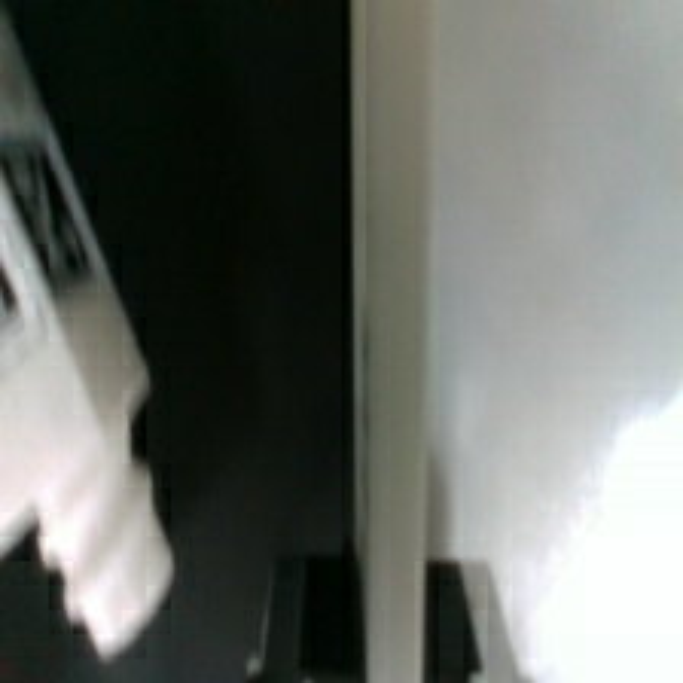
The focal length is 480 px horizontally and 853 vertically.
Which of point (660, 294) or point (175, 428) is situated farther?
point (175, 428)

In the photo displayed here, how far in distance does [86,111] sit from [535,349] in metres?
0.109

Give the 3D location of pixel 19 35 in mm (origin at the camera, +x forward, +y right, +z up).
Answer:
(114, -77, 40)

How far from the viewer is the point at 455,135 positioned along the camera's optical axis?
0.099 metres

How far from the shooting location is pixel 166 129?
0.390 ft

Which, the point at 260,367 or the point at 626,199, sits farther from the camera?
the point at 260,367

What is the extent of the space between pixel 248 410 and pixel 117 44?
5.9cm

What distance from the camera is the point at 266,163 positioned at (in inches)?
4.80

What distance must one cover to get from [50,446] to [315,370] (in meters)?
0.061

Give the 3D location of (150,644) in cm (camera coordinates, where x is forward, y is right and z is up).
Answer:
(13.4, -5.4, -4.8)

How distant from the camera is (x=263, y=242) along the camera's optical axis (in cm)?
12.4

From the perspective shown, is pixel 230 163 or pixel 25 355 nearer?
pixel 25 355

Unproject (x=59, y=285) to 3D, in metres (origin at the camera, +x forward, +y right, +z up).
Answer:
(0.102, -0.060, 0.006)

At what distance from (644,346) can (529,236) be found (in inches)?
1.19

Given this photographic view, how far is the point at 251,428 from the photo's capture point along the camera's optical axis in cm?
13.0

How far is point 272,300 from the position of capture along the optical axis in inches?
4.97

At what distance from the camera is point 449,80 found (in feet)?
0.322

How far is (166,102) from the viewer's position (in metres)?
0.118

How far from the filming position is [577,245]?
0.339 ft

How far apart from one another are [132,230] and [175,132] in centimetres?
1.8

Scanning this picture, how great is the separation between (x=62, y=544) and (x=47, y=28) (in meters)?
0.067
